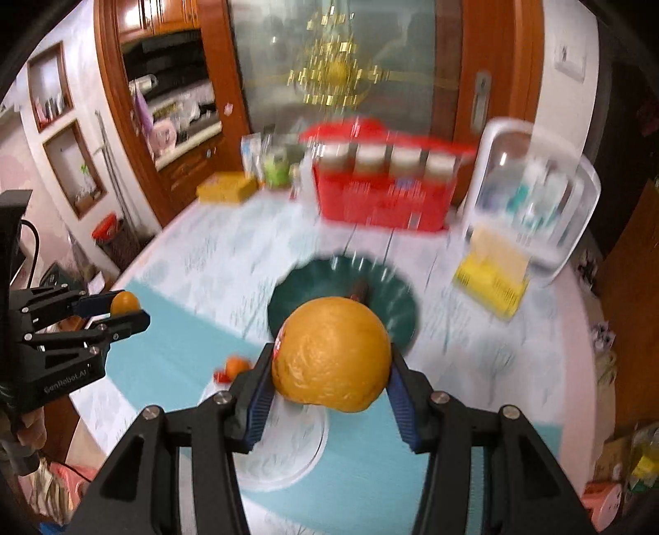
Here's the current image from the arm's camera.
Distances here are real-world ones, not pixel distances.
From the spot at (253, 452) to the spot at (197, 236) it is 535 mm.
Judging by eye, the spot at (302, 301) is 439 mm from the camera.
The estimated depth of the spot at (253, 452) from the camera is 282 mm.
